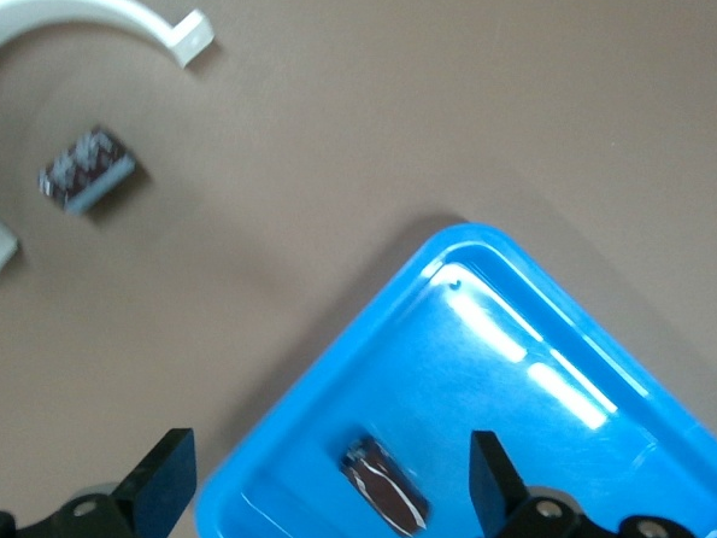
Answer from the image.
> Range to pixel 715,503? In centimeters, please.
~33.0 centimeters.
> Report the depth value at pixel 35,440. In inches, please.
~11.6 inches.
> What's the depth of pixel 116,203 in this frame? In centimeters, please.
~28.8 centimeters.
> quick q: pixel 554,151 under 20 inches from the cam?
Yes.
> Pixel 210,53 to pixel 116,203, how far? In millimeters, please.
~108 millimeters.
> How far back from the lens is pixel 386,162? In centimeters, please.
~29.7 centimeters.
